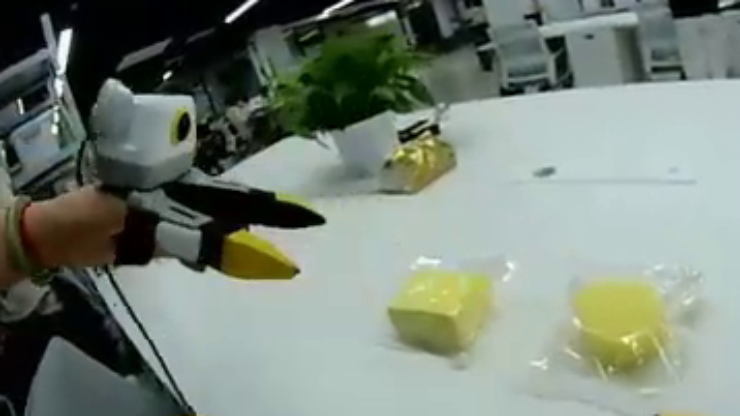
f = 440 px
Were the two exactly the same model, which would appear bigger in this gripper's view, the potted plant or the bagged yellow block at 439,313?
the bagged yellow block
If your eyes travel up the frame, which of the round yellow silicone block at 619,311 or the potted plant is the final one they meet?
the potted plant
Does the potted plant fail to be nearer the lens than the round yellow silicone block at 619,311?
yes
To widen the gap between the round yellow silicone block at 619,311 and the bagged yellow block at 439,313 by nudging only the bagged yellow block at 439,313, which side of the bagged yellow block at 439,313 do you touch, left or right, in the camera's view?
right
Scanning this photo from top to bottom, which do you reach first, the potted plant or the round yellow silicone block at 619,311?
the potted plant
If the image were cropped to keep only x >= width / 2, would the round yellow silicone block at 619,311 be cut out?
no
